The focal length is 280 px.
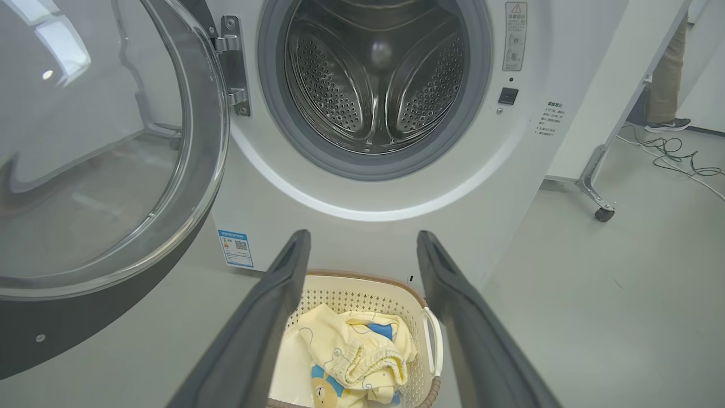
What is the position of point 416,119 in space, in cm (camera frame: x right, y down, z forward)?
(9.0, -12.5, 44.5)

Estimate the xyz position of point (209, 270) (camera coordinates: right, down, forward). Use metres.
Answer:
(-0.357, 0.175, 0.662)

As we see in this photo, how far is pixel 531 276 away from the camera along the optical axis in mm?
738

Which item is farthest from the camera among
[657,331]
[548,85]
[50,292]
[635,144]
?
[635,144]

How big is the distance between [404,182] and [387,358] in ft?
0.90

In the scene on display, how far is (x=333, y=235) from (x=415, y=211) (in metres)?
0.17

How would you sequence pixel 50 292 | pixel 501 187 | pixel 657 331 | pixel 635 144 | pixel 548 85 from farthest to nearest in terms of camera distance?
pixel 635 144 > pixel 657 331 > pixel 501 187 > pixel 548 85 > pixel 50 292

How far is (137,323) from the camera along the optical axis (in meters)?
0.54

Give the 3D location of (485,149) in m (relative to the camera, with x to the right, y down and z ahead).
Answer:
(0.192, -0.073, 0.423)

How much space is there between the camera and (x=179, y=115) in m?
0.32

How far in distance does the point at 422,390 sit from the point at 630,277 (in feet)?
2.56

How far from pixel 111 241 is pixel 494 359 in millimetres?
348

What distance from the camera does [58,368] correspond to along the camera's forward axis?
1.501 ft

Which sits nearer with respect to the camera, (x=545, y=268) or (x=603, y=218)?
(x=545, y=268)

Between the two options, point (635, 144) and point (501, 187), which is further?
point (635, 144)

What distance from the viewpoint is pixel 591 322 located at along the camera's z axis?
24.88 inches

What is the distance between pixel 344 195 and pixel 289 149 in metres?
0.13

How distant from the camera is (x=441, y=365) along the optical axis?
0.38m

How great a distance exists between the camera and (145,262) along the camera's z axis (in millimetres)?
235

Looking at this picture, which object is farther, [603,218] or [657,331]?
[603,218]

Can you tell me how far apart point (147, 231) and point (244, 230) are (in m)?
0.29

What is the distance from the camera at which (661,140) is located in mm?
1832

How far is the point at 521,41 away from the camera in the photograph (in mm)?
341
